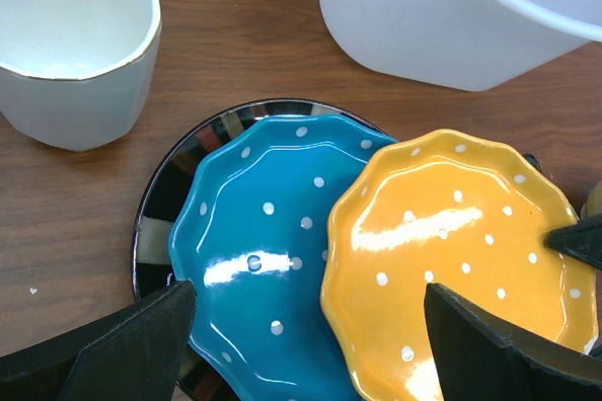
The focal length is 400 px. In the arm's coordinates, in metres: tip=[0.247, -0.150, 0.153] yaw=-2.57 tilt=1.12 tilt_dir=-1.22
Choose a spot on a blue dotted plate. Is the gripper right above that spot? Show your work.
Blue dotted plate: pixel (248, 237)
Spot straight below the gripper: (245, 301)
Error right in the picture ≈ 0.001 m
Error up in the picture ≈ 0.039 m
Picture right, in the arm's axes = (cos(yaw), sin(yaw)) = (cos(-2.57), sin(-2.57)) = (-0.841, -0.541)
Picture up, in the arm's axes = (-sin(yaw), cos(yaw)) = (0.541, -0.841)
Move = error right × picture right + error up × picture up = 0.001 × (-0.841, -0.541) + 0.039 × (0.541, -0.841) = (0.020, -0.033) m
New position = tip + move = (0.247, -0.150) + (0.020, -0.033) = (0.267, -0.183) m
Distance to move = √(0.020² + (-0.033)²) = 0.039 m
Lined up (within 0.02 m)? 0.039 ≥ 0.02, so no
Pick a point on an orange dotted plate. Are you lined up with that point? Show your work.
Orange dotted plate: pixel (447, 207)
Spot straight below the gripper: (245, 301)
Error right in the picture ≈ 0.126 m
Error up in the picture ≈ 0.064 m
Picture right, in the arm's axes = (cos(yaw), sin(yaw)) = (cos(-2.57), sin(-2.57)) = (-0.841, -0.541)
Picture up, in the arm's axes = (-sin(yaw), cos(yaw)) = (0.541, -0.841)
Move = error right × picture right + error up × picture up = 0.126 × (-0.841, -0.541) + 0.064 × (0.541, -0.841) = (-0.071, -0.122) m
New position = tip + move = (0.247, -0.150) + (-0.071, -0.122) = (0.176, -0.272) m
Distance to move = √((-0.071)² + (-0.122)²) = 0.141 m
Lined up (within 0.02 m)? 0.141 ≥ 0.02, so no
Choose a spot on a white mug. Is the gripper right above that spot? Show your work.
White mug: pixel (79, 39)
Spot straight below the gripper: (245, 301)
Error right in the picture ≈ -0.104 m
Error up in the picture ≈ 0.149 m
Picture right, in the arm's axes = (cos(yaw), sin(yaw)) = (cos(-2.57), sin(-2.57)) = (-0.841, -0.541)
Picture up, in the arm's axes = (-sin(yaw), cos(yaw)) = (0.541, -0.841)
Move = error right × picture right + error up × picture up = -0.104 × (-0.841, -0.541) + 0.149 × (0.541, -0.841) = (0.168, -0.069) m
New position = tip + move = (0.247, -0.150) + (0.168, -0.069) = (0.415, -0.219) m
Distance to move = √(0.168² + (-0.069)²) = 0.182 m
Lined up (within 0.02 m)? 0.182 ≥ 0.02, so no
